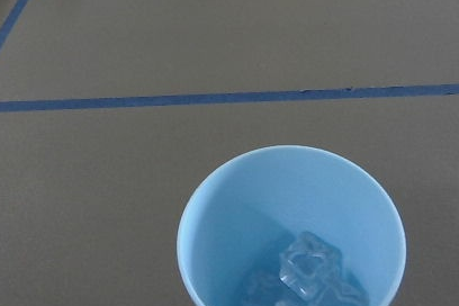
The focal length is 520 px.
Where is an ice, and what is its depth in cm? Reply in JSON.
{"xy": [309, 261], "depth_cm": 22.3}
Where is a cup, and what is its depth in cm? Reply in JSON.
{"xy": [272, 194], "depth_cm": 21.7}
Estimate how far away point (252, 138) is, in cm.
32.7
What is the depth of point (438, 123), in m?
0.330
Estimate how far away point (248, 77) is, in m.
0.371
